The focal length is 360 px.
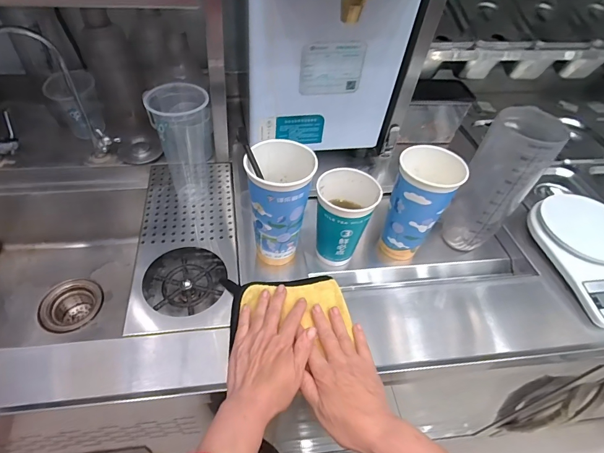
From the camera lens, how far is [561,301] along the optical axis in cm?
56.0

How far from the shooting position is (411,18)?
0.537m

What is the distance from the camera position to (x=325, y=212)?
48.6 centimetres

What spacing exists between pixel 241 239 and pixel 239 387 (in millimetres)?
241

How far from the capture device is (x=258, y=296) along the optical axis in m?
0.471

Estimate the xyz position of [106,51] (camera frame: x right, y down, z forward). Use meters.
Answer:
(-0.349, -0.313, 0.612)

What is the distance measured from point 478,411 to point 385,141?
0.737m

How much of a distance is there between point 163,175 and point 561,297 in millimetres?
664

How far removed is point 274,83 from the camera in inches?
22.22

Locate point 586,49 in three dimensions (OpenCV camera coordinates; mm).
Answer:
(496, -311, 669)

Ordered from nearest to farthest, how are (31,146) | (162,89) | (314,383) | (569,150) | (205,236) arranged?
(314,383) < (162,89) < (205,236) < (31,146) < (569,150)

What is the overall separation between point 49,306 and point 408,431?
0.639 m

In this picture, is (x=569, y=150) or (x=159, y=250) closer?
(x=159, y=250)

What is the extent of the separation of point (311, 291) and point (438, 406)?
77.2cm

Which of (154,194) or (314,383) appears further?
(154,194)

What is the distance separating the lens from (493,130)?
1.593 ft

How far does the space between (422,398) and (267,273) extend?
2.573 feet

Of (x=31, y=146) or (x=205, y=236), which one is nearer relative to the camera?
(x=205, y=236)

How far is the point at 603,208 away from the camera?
61.0 cm

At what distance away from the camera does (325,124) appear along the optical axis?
0.637 m

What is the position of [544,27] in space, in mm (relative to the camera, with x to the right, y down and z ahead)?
(437, -361, 687)

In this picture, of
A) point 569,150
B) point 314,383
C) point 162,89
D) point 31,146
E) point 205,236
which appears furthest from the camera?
point 569,150

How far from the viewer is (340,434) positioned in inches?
13.95
